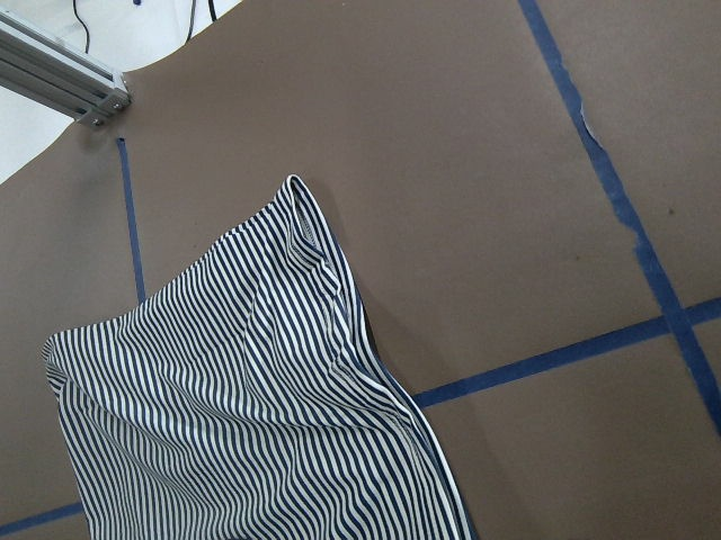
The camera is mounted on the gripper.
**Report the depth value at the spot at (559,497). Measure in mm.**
294

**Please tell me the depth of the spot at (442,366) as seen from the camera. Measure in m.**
0.341

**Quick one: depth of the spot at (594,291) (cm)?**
30.4

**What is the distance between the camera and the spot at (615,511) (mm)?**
280

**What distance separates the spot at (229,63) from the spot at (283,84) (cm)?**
7.5

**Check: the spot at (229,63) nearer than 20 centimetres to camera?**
no

